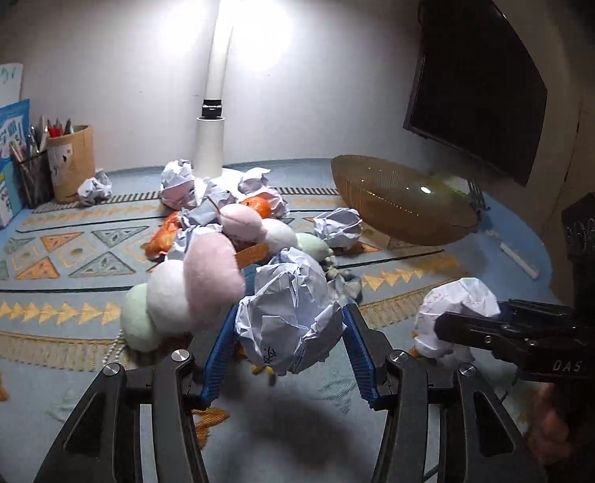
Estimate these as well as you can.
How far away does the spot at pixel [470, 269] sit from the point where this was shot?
33.4 cm
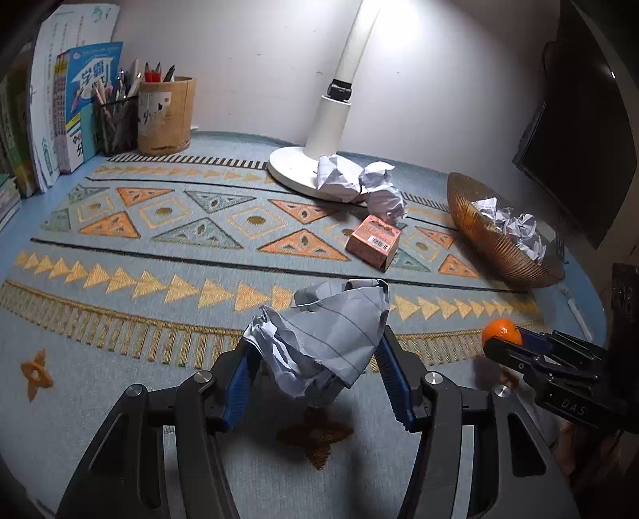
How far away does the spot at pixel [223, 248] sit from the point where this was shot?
20.2 cm
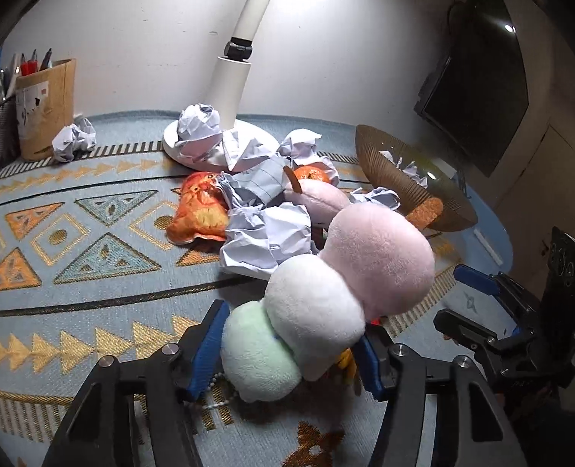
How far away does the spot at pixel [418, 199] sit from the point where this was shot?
26.1 cm
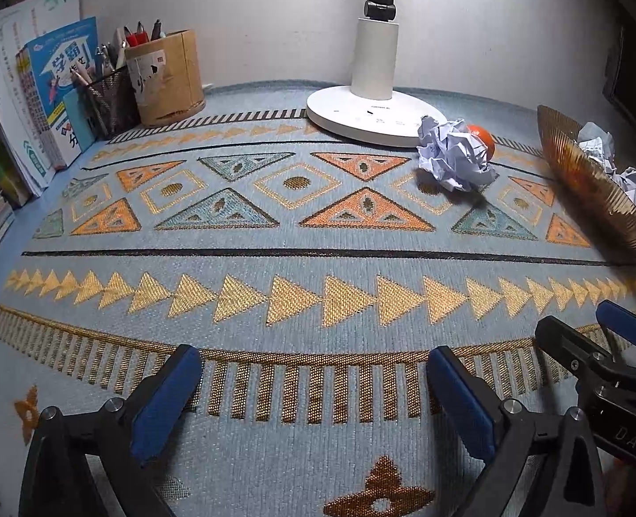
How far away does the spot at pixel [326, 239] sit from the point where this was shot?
15.7 cm
